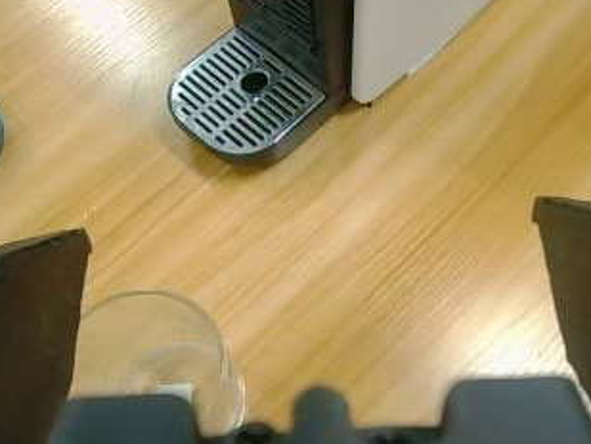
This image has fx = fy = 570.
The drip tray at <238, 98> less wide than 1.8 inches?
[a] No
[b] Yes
a
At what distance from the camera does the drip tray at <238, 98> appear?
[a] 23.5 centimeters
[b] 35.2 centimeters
b
